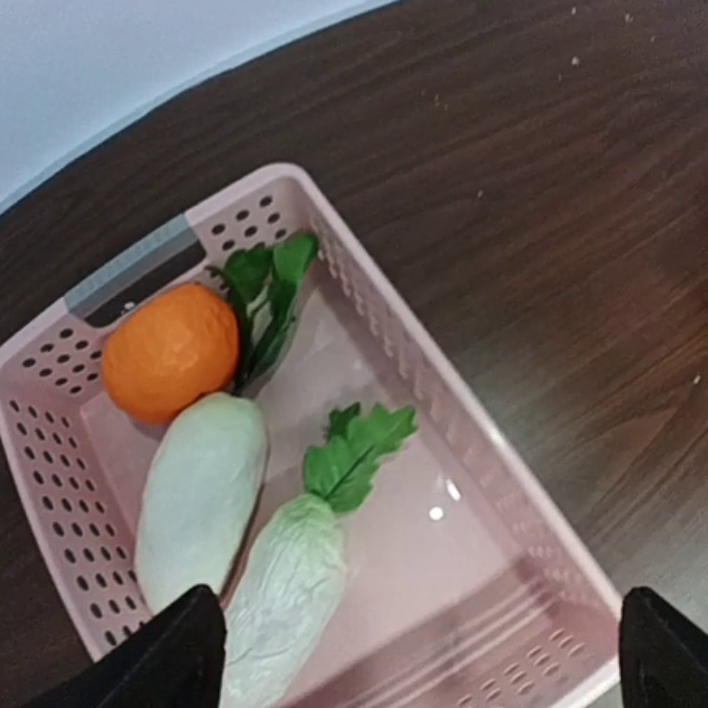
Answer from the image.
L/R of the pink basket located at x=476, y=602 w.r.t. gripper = right
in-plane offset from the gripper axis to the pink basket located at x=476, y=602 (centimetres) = right by 3.1, down by 14.7
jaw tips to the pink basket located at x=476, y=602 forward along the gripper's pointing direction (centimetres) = 11.9
